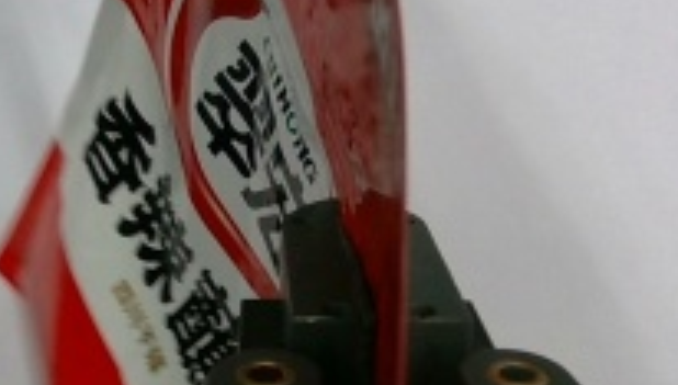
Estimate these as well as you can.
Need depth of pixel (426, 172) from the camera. 30.8 centimetres
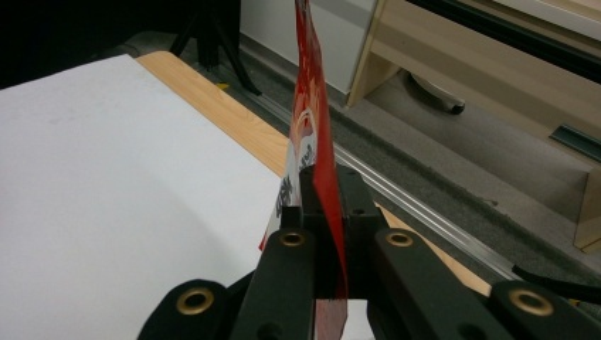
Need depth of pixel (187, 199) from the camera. 41.0 centimetres
